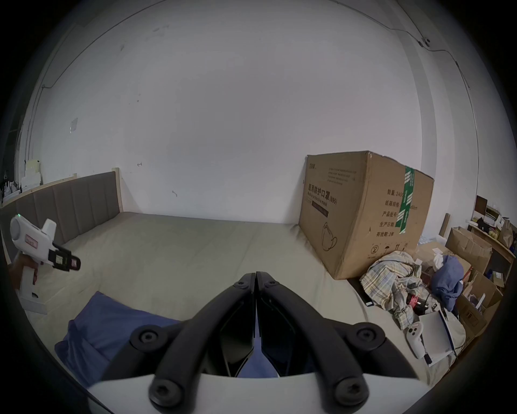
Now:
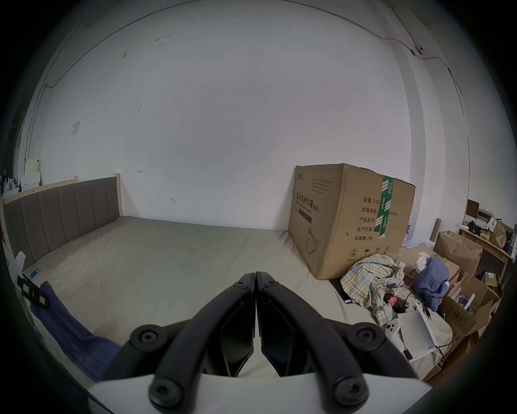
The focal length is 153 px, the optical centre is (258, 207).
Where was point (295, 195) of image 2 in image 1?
[307, 186]
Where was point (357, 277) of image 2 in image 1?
[379, 277]
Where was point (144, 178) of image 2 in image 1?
[145, 171]
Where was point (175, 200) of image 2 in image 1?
[178, 193]
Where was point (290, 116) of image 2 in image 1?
[300, 102]
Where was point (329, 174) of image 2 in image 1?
[350, 162]
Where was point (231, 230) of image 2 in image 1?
[238, 225]
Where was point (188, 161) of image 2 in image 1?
[190, 151]
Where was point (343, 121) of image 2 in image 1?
[355, 109]
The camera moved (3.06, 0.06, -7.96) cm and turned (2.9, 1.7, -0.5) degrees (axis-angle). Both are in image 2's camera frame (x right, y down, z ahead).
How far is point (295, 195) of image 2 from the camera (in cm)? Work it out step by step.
Match in image 1: (307, 186)
Lens distortion: small
With the camera's turn undone = (307, 186) rotated by (-2.9, -1.7, 0.5) degrees = (302, 194)
Parallax in x = 302 - 295 = 7 px, too small to triangulate
Depth by eye ≈ 105.5 cm
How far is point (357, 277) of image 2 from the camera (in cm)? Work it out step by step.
Match in image 1: (379, 277)
Lens distortion: too large to triangulate
Depth by eye ≈ 47.8 cm
